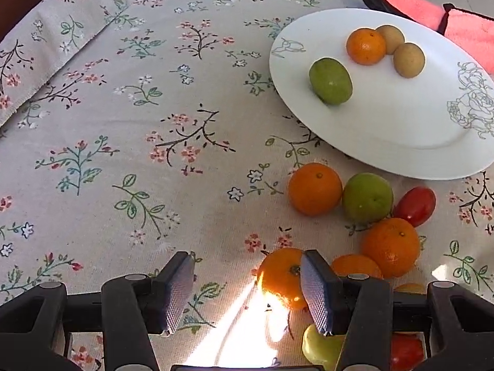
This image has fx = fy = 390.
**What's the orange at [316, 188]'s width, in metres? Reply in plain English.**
The span of the orange at [316, 188] from edge to edge is 0.031 m.

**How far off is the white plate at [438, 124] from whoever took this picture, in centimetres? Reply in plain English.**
The distance from the camera to the white plate at [438, 124] is 27.6 cm.

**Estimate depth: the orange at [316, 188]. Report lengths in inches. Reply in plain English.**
In camera coordinates, the orange at [316, 188] has a depth of 8.3 in.

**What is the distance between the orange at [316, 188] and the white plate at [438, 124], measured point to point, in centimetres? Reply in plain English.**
The distance separating the orange at [316, 188] and the white plate at [438, 124] is roughly 13.4 cm.

